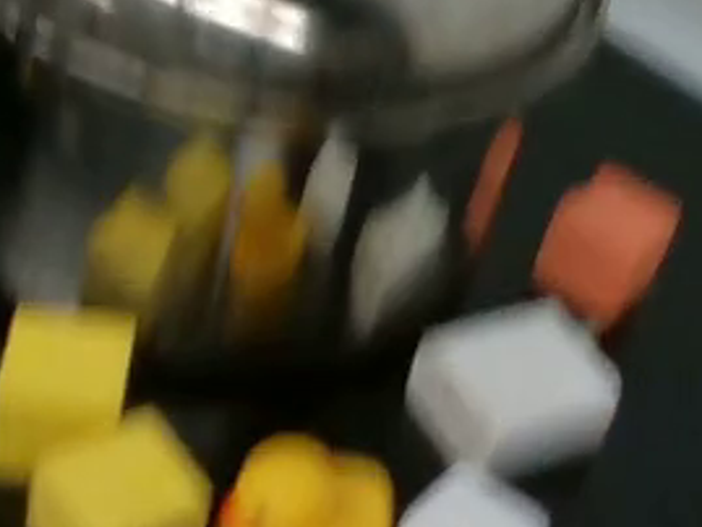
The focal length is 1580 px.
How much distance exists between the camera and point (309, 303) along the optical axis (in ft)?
1.581

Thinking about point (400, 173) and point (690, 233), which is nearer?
point (400, 173)

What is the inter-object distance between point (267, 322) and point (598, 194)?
0.158 metres

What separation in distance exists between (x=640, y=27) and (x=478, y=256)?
0.214 metres

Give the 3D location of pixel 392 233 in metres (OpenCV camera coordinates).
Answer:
(0.013, -0.009, 0.479)

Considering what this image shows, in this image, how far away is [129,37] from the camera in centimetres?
41.5

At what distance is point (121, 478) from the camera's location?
1.393 feet

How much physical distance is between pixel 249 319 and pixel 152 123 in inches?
3.12

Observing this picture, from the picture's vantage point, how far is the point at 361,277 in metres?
0.484

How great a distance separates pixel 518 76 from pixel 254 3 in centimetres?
8.2

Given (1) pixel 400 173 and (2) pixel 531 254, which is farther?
(2) pixel 531 254

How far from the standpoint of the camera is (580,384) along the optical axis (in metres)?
0.509

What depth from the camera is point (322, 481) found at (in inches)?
17.71

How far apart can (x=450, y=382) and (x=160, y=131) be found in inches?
5.10

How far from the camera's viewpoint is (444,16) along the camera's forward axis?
1.446 feet

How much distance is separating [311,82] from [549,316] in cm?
15.0

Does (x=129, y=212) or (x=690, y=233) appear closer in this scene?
(x=129, y=212)

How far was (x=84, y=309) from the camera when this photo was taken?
1.593 ft

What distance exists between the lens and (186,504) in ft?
1.388

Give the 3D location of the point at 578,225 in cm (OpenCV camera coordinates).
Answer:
(8.2, -1.4, 56.9)

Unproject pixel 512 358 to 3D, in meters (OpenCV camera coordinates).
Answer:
(0.052, 0.031, 0.509)
